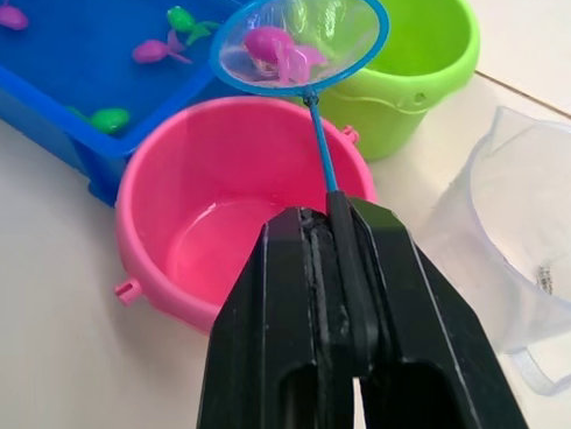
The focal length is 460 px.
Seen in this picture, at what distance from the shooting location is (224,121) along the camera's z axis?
22.6 cm

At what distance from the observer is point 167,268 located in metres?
0.254

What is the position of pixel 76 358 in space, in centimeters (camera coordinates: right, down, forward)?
(-10.4, 7.2, 23.3)

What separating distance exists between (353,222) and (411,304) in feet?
0.069

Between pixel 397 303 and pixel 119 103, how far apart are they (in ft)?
0.914

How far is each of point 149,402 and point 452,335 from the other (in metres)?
0.204

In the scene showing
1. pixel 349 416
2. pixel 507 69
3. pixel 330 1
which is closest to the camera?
pixel 349 416

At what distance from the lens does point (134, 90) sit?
30.1 centimetres

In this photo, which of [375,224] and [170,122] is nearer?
[375,224]

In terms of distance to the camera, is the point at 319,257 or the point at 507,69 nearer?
the point at 319,257

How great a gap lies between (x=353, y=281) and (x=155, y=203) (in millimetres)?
183

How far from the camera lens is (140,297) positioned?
248mm

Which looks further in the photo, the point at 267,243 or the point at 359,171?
the point at 359,171

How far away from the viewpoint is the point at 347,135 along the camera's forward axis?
0.216m

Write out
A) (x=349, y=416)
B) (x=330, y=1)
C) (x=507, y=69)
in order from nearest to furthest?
(x=349, y=416) → (x=330, y=1) → (x=507, y=69)

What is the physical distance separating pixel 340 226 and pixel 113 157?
6.83 inches

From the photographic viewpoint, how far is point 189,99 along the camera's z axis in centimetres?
23.3

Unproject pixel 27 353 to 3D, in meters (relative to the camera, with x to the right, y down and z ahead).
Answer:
(-0.129, 0.069, 0.234)

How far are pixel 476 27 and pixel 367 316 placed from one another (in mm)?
247

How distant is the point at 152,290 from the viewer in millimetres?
186

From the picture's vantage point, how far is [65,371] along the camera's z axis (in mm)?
231

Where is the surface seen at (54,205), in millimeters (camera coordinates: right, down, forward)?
(-135, -5, 268)

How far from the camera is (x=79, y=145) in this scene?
23.4 cm
